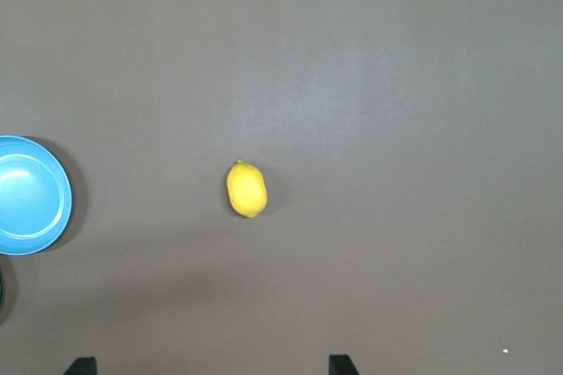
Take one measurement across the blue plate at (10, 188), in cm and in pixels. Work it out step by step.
Real span ~ 20.1 cm
Opposite edges: (12, 135), (12, 254)
Span in pixels = 254 - 135 = 119 px
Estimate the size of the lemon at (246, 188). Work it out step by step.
Real span ~ 9.1 cm
Opposite edges: (240, 159), (252, 216)
Span in pixels = sqrt((252 - 240)**2 + (216 - 159)**2) = 58 px
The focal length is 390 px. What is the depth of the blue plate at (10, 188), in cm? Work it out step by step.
Depth = focal length * real span / span in pixels = 390 * 20.1 / 119 = 65.9 cm
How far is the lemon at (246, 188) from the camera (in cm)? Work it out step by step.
Depth = focal length * real span / span in pixels = 390 * 9.1 / 58 = 61.2 cm
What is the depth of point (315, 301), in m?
0.689
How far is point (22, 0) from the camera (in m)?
0.623
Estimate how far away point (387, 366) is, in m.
0.705
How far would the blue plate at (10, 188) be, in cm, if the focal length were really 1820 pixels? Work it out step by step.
Depth = focal length * real span / span in pixels = 1820 * 20.1 / 119 = 307.4 cm
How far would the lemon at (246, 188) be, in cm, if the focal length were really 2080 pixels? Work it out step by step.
Depth = focal length * real span / span in pixels = 2080 * 9.1 / 58 = 326.3 cm
